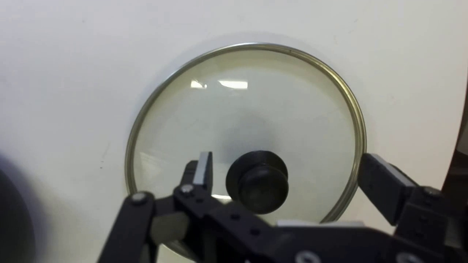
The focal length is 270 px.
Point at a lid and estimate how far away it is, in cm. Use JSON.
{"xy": [256, 98], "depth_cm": 26.5}
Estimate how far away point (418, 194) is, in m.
0.112
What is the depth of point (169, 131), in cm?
26.3
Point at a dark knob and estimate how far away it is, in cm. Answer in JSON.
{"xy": [257, 187], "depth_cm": 23.2}
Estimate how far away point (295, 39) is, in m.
0.254
